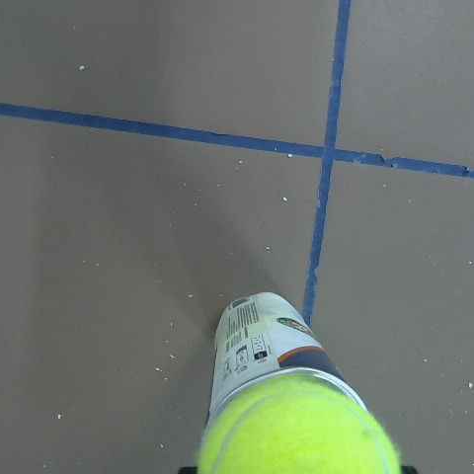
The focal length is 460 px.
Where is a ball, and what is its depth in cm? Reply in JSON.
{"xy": [289, 424], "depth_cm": 16.6}
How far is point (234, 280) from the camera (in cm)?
40.2
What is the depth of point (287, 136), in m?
0.40
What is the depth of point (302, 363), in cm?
21.3
